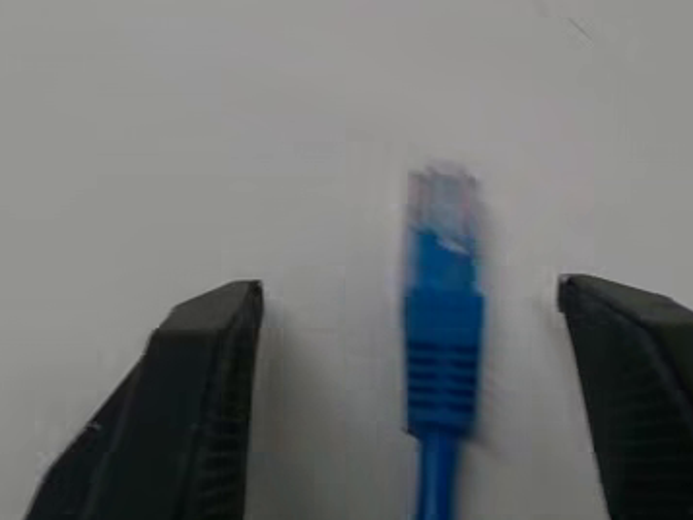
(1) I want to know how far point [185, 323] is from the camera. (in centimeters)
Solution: 8.0 cm.
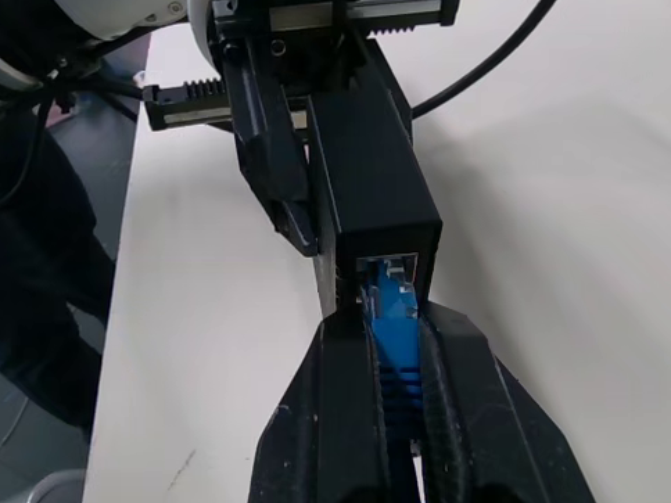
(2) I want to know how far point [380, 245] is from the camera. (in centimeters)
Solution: 9.8 cm.
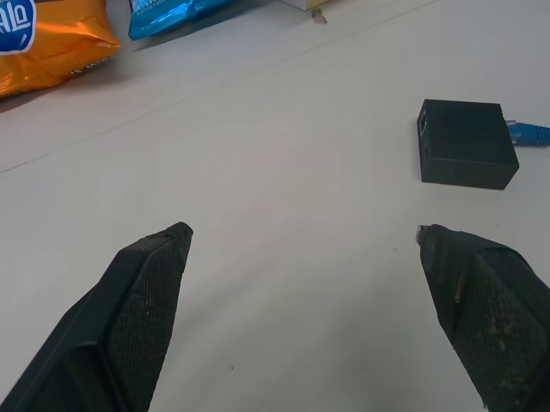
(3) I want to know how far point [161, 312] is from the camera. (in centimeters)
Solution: 7.8 cm.
